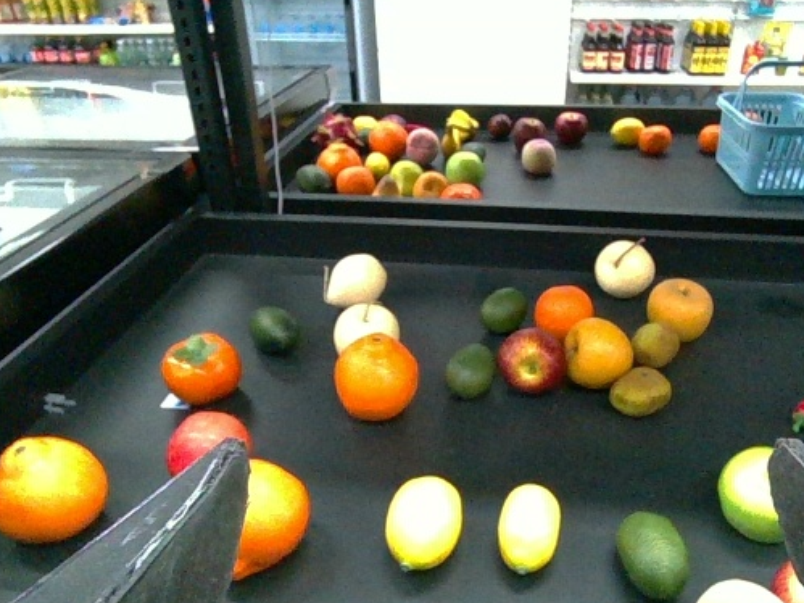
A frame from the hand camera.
Q: Quick one: the avocado wider than 0.1 m?
A: No
Q: Left or right: in which direction does the avocado need to move to be horizontally centred, with the camera kept still?
A: left
